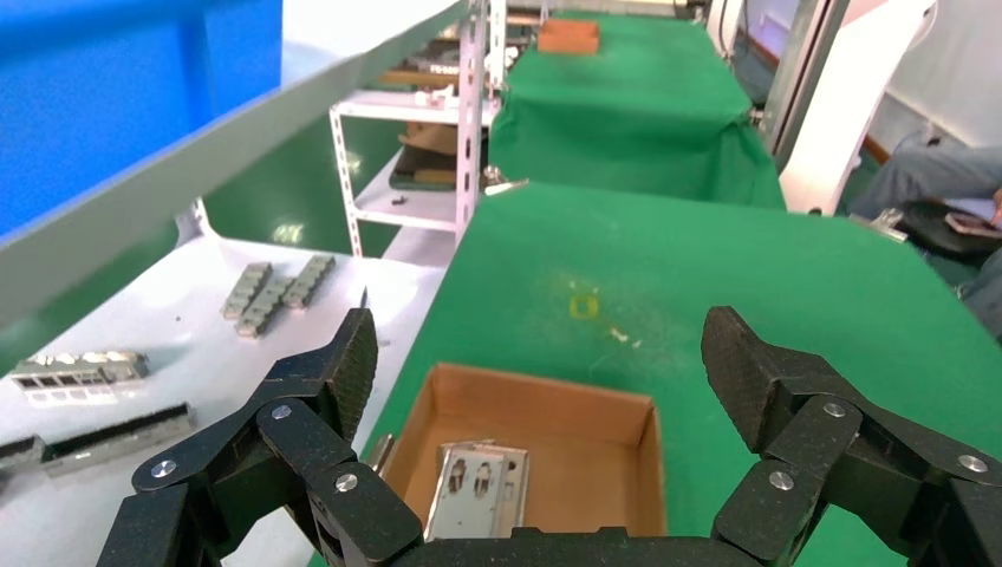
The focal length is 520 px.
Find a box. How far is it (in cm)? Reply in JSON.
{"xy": [568, 36], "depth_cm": 153.3}
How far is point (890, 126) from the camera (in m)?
3.00
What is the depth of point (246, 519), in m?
0.10
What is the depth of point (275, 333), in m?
0.68
